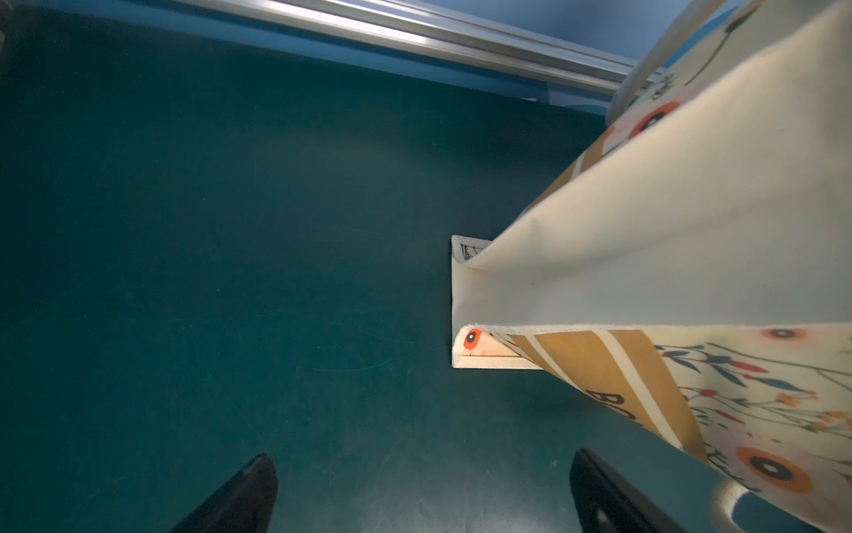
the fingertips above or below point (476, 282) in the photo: Below
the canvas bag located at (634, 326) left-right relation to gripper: Right
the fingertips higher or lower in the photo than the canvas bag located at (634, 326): Lower
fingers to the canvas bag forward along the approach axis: 7cm
